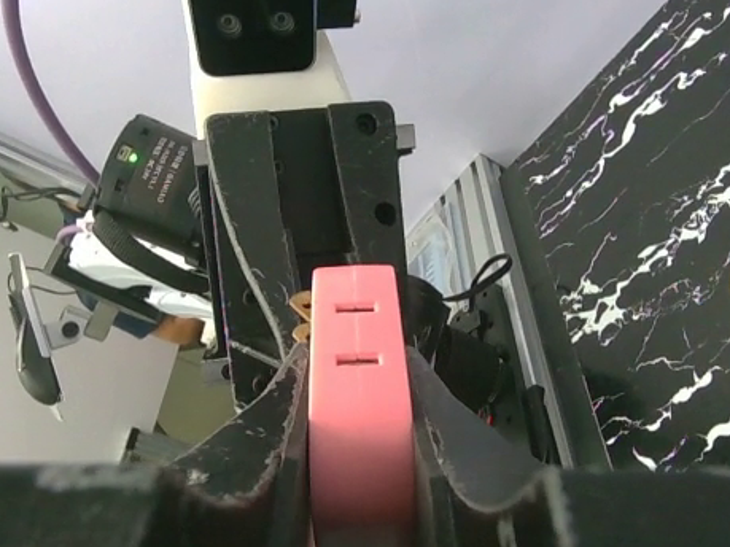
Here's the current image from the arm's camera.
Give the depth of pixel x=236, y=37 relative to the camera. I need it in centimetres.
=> 21.3 cm.
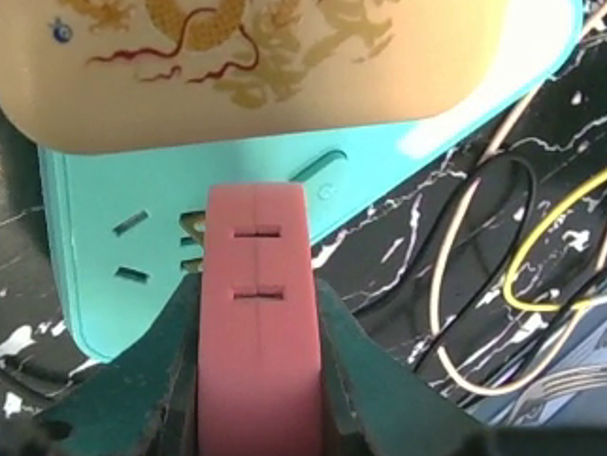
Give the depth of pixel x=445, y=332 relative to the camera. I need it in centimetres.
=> 29.8 cm.
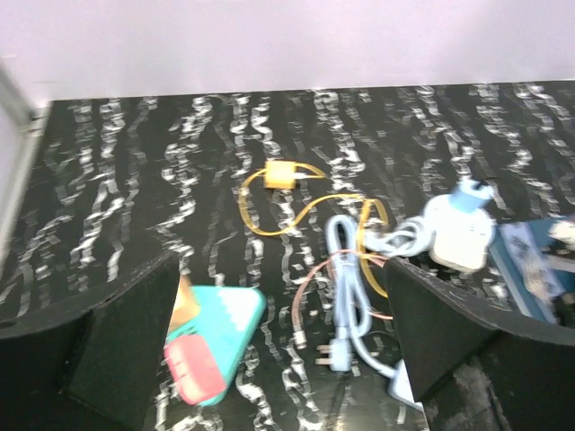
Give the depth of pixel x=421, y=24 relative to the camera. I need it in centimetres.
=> 61.3 cm.
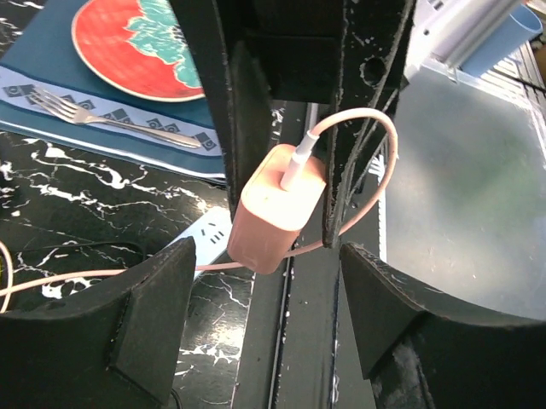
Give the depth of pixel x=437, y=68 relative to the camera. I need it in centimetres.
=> 69.9 cm.
